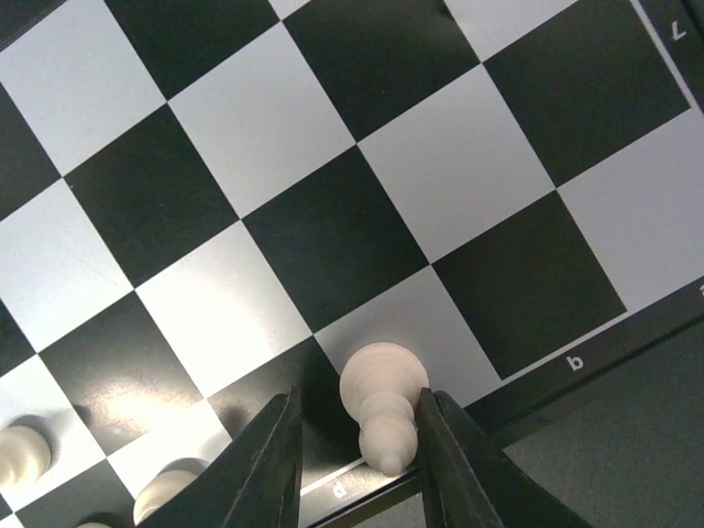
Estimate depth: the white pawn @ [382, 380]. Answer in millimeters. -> 92 mm
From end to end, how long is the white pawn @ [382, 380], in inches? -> 1.0 in
